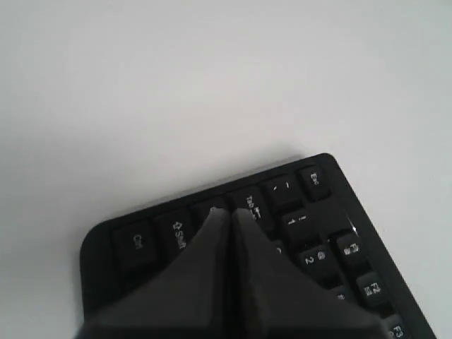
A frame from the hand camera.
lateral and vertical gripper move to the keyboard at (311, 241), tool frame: 4.0 cm right, 2.4 cm down.
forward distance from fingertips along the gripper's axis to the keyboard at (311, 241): 4.3 cm.
